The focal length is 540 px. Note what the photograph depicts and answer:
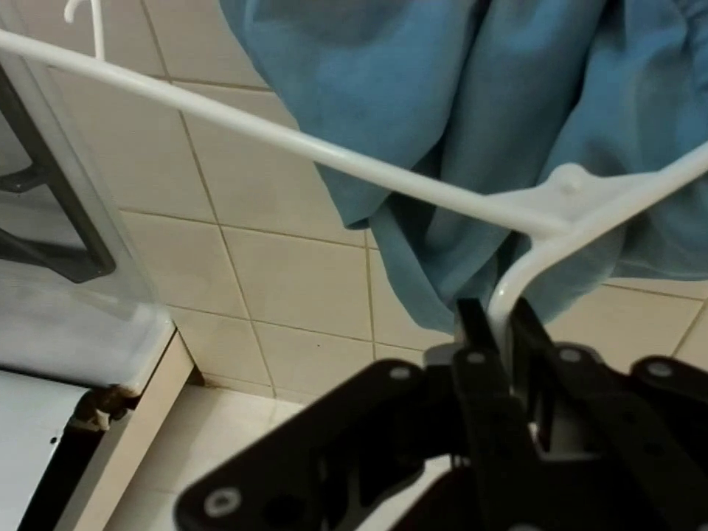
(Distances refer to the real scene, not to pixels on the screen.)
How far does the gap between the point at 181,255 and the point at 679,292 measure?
366 millimetres

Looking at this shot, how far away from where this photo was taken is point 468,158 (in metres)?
0.184

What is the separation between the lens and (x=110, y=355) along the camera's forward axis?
0.511 metres

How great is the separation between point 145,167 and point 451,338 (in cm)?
25.5

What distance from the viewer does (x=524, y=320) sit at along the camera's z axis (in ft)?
0.484

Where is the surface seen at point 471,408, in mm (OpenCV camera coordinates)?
(22, 26, 98)

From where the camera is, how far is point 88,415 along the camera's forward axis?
1.507 ft

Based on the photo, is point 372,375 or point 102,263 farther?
point 102,263

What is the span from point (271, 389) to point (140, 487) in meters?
0.148

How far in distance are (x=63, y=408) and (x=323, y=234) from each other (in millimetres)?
253

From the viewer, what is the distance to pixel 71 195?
440mm

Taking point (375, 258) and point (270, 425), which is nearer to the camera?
point (375, 258)

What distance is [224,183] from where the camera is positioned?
1.221ft

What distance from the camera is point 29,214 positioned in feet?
1.557

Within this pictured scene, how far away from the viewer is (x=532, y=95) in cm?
16.7

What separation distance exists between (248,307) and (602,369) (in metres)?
0.385

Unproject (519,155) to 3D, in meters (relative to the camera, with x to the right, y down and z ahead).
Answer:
(0.057, -0.038, 0.182)

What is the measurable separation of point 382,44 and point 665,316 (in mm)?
284

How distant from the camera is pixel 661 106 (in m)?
0.153

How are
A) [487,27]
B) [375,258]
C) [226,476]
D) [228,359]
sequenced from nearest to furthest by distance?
[226,476] < [487,27] < [375,258] < [228,359]

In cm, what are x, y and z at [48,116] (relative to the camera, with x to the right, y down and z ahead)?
(-20.4, -10.0, 38.2)

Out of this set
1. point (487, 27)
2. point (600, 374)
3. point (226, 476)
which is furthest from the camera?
point (487, 27)
